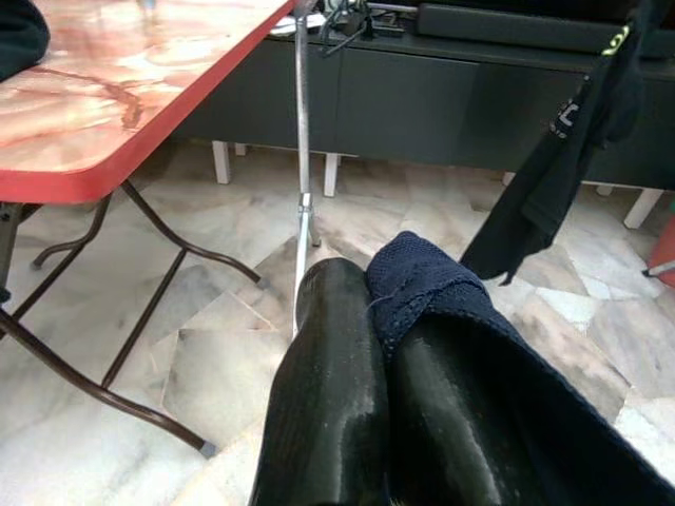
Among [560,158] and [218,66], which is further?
[560,158]

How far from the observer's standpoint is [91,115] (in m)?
0.269

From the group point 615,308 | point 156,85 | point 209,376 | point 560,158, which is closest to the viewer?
point 156,85

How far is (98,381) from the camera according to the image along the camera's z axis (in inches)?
33.95

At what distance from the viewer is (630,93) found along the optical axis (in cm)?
69.6

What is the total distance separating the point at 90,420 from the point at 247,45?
29.88 inches

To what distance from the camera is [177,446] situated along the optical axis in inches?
31.48

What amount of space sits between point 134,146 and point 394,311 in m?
0.243

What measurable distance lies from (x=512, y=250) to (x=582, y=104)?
1.014 ft

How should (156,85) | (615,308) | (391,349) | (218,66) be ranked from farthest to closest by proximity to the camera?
(615,308) > (218,66) > (156,85) > (391,349)

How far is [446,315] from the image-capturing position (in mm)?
63

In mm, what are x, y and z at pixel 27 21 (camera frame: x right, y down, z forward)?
(-244, -182, 332)

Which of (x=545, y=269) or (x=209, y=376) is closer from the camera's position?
(x=209, y=376)

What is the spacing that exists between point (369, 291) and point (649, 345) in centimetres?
127.6

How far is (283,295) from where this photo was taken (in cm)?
109.4

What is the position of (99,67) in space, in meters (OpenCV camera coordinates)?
(-0.192, -0.149, 0.338)

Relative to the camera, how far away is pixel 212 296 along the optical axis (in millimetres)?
1069

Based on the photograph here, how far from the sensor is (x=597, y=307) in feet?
3.803

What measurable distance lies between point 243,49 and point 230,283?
0.737 meters

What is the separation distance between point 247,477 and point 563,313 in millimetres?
882

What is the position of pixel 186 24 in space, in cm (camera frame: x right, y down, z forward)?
(-17.9, -26.8, 49.2)

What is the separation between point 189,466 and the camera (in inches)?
30.51
